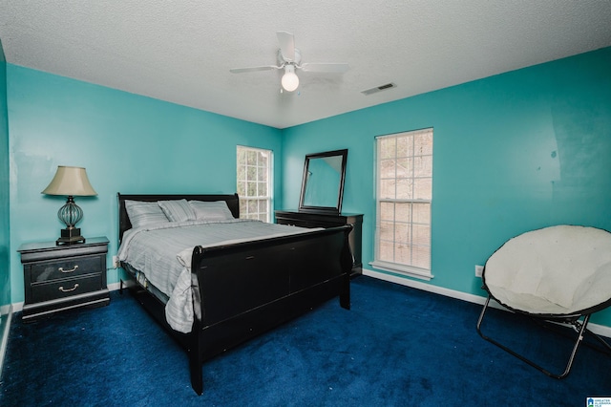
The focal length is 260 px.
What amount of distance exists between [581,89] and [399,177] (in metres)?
1.88

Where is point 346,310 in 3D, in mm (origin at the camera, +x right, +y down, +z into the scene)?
(424, 1123, 2756)

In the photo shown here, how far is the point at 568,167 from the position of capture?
2445mm

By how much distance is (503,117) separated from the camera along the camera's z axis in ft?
9.07

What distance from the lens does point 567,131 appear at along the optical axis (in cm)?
244

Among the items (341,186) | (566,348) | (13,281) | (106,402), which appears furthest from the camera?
(341,186)

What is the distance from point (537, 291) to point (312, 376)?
201 centimetres

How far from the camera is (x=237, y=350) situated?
81.5 inches

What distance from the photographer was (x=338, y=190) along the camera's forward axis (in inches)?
168

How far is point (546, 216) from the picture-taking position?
101 inches

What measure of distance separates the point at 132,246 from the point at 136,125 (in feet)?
5.37

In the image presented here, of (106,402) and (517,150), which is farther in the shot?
(517,150)

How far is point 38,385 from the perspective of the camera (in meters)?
1.67

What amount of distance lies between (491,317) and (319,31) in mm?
3082

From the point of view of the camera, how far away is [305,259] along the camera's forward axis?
7.86 feet

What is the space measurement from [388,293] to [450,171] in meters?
1.66

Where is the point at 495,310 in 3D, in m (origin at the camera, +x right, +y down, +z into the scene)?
(2.01, 1.13, 2.80)

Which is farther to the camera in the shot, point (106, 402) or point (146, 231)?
point (146, 231)

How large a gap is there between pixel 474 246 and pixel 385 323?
55.9 inches

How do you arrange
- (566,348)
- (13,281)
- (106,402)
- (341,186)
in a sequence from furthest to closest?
(341,186), (13,281), (566,348), (106,402)

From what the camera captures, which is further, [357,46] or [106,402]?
[357,46]

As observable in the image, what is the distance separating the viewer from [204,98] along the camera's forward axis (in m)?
3.56

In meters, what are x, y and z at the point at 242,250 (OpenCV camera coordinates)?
(-0.45, 0.34, 1.89)
